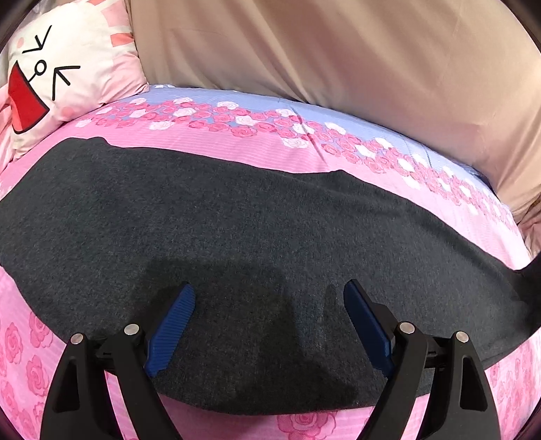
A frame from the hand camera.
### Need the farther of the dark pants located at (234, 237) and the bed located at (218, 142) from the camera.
bed

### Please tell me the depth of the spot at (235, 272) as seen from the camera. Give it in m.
0.128

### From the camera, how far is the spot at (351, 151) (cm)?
28.9

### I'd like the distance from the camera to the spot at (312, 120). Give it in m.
0.337

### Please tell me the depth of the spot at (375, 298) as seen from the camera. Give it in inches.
5.3

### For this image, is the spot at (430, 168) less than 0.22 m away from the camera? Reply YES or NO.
NO

